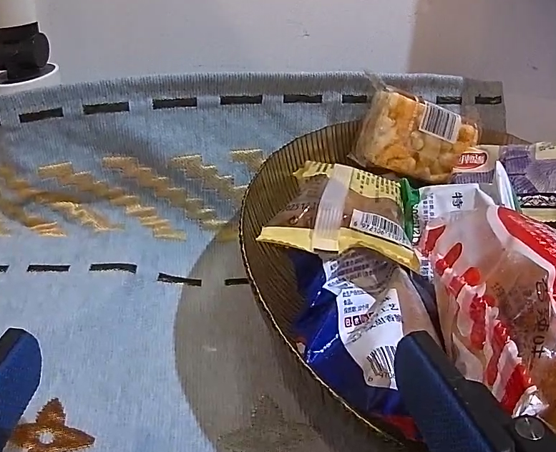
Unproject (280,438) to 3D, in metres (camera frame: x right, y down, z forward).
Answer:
(0.004, 0.093, 0.178)

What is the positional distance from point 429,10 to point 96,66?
0.850ft

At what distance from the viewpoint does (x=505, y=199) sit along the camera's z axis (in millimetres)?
184

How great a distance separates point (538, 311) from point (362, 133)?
0.584 ft

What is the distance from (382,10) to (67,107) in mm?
233

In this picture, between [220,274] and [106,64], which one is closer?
[220,274]

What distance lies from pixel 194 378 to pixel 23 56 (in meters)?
0.200

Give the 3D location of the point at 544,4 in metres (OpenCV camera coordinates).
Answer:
(0.241, -0.186, 0.300)

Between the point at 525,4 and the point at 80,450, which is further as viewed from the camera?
the point at 525,4

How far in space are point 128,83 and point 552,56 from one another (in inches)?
14.25

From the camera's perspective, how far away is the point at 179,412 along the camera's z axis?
183 mm

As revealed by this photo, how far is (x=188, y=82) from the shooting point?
24.0 centimetres

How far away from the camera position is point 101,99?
8.84 inches

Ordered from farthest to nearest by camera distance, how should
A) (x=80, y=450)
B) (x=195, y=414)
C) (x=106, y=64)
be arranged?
1. (x=106, y=64)
2. (x=195, y=414)
3. (x=80, y=450)

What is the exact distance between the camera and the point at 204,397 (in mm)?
191

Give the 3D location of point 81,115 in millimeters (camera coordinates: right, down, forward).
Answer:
(-110, -62, 226)

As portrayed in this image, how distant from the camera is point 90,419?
0.173 m

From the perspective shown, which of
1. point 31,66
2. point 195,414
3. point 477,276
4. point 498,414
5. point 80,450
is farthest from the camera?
point 31,66

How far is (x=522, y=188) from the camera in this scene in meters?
0.201

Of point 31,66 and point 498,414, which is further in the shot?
point 31,66

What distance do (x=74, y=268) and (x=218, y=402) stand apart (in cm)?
11.1

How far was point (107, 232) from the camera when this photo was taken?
0.256m

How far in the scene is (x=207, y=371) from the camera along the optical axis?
204 millimetres
